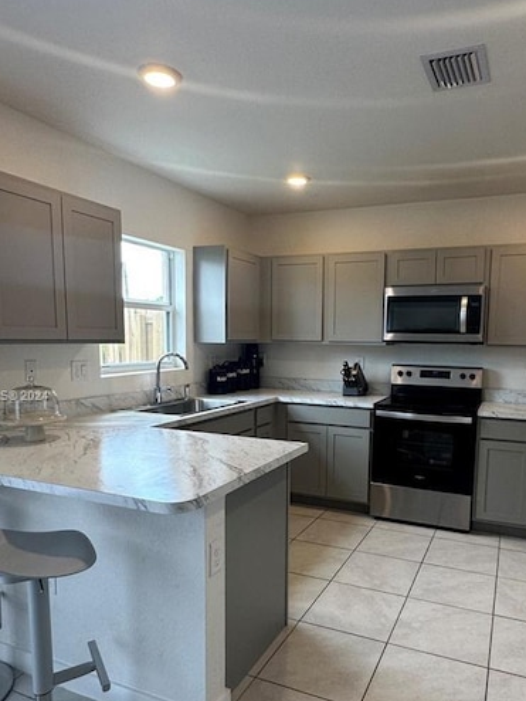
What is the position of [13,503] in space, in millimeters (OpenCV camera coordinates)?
(-1021, 653, 2073)

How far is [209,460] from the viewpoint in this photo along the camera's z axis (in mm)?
1834

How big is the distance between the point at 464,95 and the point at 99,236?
2.03m

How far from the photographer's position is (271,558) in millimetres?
2066

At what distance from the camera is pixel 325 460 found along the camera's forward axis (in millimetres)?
3809

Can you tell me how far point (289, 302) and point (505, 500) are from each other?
2394 millimetres

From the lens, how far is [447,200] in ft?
13.0

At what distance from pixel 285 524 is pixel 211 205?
3032mm

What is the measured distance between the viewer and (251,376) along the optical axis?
4557 mm

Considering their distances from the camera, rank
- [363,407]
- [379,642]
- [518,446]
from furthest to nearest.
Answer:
[363,407] > [518,446] > [379,642]

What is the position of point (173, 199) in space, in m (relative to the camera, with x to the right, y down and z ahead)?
(-0.65, -1.13, 3.94)

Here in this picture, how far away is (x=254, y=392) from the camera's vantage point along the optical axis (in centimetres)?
439

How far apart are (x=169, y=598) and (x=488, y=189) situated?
3558 millimetres

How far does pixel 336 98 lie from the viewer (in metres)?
2.44

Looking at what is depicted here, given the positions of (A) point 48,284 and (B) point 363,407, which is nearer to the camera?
(A) point 48,284

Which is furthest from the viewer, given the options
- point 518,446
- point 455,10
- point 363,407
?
point 363,407

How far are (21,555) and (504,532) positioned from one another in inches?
121

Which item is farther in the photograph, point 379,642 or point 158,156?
point 158,156

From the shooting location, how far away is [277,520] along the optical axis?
6.88ft

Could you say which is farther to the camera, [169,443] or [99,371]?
[99,371]

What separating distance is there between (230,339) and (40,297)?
1.68 meters

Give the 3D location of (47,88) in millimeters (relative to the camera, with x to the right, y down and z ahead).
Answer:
(-995, -1217, 2556)

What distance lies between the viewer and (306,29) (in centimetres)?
194
